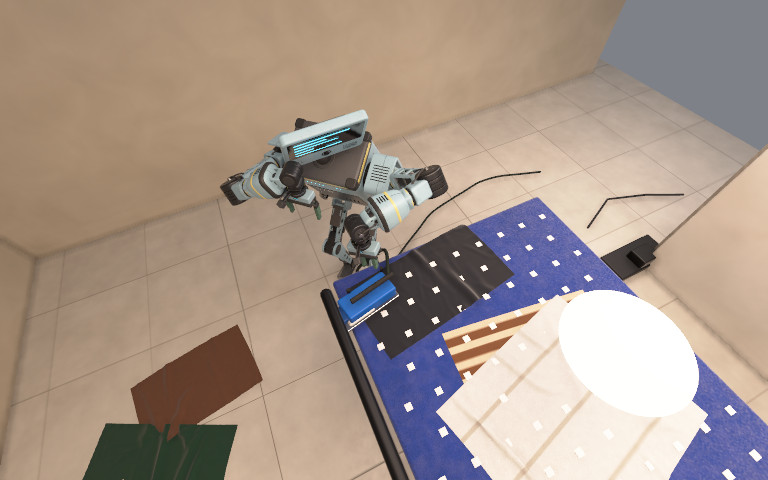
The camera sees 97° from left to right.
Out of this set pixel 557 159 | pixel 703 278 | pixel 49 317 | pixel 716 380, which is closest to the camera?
pixel 716 380

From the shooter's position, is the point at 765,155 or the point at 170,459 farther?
the point at 170,459

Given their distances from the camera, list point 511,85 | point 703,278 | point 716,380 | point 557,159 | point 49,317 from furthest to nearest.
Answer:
1. point 511,85
2. point 557,159
3. point 49,317
4. point 703,278
5. point 716,380

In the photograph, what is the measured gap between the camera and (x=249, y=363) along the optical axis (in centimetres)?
211.5

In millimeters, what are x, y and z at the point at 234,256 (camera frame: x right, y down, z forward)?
(-1142, 126, 2590)

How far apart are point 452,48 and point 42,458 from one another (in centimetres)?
385.1

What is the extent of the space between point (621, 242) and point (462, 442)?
7.093ft

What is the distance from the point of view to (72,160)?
224.2 cm

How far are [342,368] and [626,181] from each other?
2746 millimetres

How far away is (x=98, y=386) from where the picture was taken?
2.08 meters

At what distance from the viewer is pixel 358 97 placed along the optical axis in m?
2.80

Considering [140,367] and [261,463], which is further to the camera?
[140,367]

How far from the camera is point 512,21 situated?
2.89 m

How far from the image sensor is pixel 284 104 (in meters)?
2.58

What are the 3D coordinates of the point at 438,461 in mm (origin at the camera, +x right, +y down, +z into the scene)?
(172, 700, 1071)

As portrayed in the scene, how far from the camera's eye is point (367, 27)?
95.17 inches

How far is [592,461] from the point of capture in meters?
1.05

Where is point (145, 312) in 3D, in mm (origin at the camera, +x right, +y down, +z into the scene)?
(-1653, 503, 2350)

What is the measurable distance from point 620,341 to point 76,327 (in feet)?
10.09

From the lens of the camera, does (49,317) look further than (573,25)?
No

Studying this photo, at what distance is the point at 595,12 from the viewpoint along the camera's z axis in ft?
10.52

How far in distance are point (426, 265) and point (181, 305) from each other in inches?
73.41

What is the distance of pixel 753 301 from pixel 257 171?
260.3cm
